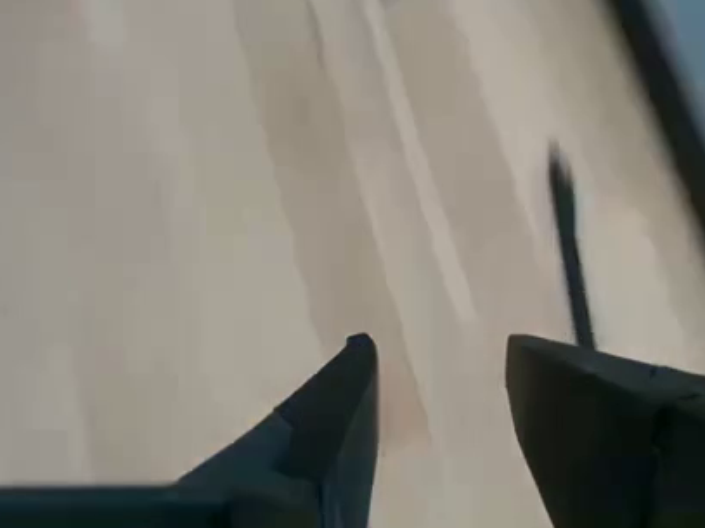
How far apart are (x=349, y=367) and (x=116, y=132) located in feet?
1.14

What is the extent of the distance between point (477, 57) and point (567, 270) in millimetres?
158

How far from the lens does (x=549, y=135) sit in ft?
1.18

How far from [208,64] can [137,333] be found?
0.18 metres

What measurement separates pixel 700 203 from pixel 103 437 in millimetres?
391

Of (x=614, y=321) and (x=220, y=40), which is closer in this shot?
(x=614, y=321)

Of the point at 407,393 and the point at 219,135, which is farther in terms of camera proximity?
the point at 219,135

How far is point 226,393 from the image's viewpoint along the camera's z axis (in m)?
0.34

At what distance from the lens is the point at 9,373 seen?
35.0 cm

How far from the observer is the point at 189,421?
33.6cm

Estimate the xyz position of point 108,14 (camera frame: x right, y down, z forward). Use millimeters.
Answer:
(-169, -174, 403)

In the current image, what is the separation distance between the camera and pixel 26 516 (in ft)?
0.12

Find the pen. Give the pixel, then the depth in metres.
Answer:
[569,243], 0.343 metres

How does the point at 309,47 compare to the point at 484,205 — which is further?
the point at 309,47

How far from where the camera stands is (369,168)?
364 millimetres

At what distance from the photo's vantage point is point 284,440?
65 millimetres

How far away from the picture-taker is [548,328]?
33.2cm

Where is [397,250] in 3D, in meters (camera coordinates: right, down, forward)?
(0.029, -0.009, 0.350)
